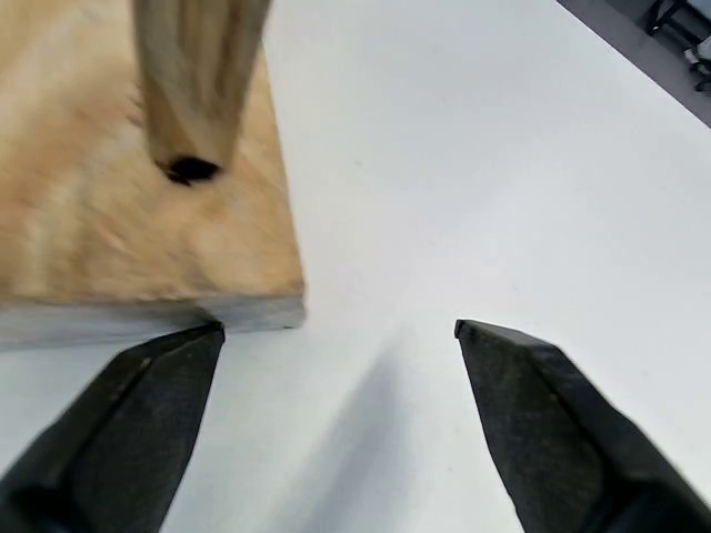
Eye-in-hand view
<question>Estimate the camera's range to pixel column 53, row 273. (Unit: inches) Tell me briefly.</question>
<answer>The depth is 2.7 inches.</answer>
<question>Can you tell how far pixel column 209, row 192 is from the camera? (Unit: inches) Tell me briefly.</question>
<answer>The camera is 3.1 inches from pixel column 209, row 192.</answer>
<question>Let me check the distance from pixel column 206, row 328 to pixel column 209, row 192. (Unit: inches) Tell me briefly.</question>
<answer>Just about 1.3 inches.</answer>
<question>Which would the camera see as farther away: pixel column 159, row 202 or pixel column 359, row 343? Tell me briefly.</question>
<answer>pixel column 359, row 343</answer>
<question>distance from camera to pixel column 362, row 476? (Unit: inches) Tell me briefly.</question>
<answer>Looks like 4.2 inches.</answer>
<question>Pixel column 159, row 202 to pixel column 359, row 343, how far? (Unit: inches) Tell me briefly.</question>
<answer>Roughly 2.9 inches.</answer>
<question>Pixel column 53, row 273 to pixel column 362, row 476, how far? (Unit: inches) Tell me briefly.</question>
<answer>My estimate is 3.8 inches.</answer>
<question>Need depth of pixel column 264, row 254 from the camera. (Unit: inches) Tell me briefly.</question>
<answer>Roughly 3.1 inches from the viewpoint.</answer>
